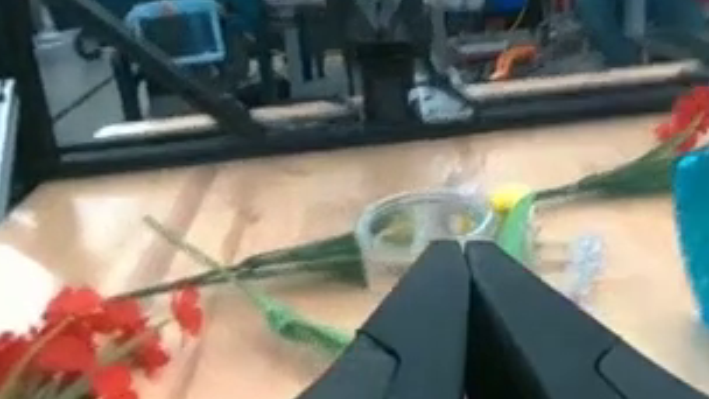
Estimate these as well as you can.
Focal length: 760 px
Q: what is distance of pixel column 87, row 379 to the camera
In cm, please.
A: ~40.9 cm.
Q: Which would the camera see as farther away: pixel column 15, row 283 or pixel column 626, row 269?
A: Pixel column 15, row 283.
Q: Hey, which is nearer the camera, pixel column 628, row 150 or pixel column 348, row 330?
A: Pixel column 348, row 330.
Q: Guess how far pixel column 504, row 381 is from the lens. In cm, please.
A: ~7.9 cm.
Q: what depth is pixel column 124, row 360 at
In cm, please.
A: ~44.1 cm.
